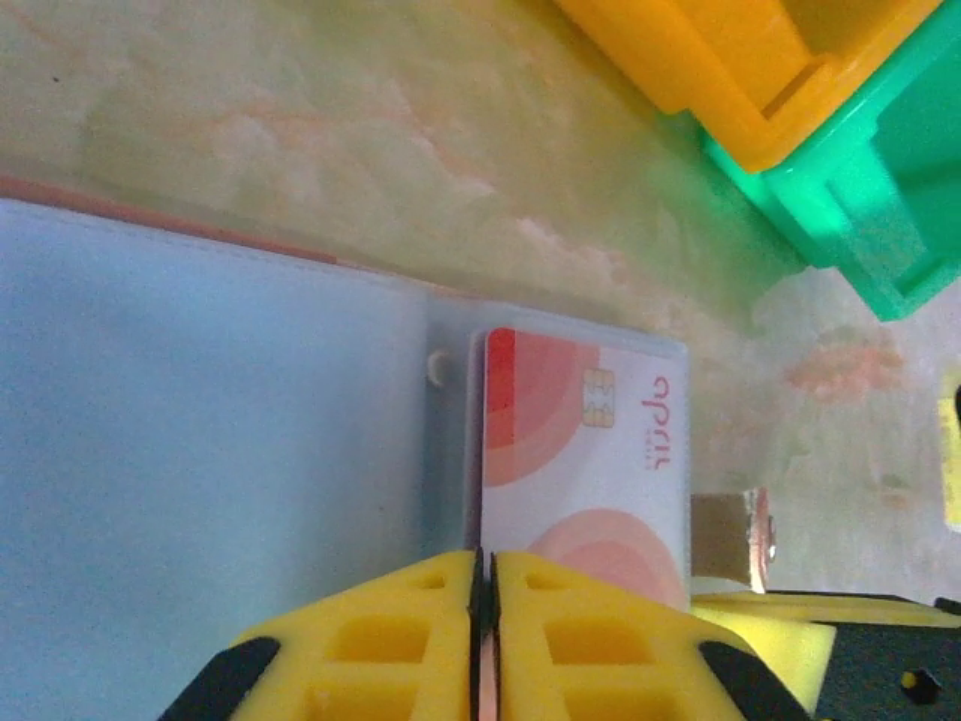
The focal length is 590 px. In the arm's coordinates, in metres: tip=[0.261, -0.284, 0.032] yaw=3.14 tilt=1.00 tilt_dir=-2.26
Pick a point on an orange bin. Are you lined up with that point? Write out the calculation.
Orange bin: pixel (762, 71)
Spot straight below the gripper: (487, 544)
Offset right in the image ≈ 0.063 m
Offset up in the image ≈ 0.106 m
Image right, in the arm's axes = (cos(yaw), sin(yaw)) = (cos(3.14), sin(3.14)) = (-1.000, 0.002)
Image up, in the arm's axes = (-sin(yaw), cos(yaw)) = (-0.002, -1.000)
Move = offset right × image right + offset up × image up = 0.063 × (-1.000, 0.002) + 0.106 × (-0.002, -1.000) = (-0.063, -0.106) m
Goal = tip + move = (0.261, -0.284) + (-0.063, -0.106) = (0.198, -0.390) m
Length of the move = √((-0.063)² + (-0.106)²) = 0.123 m
Lined up (within 0.02 m)? 0.123 ≥ 0.02, so no
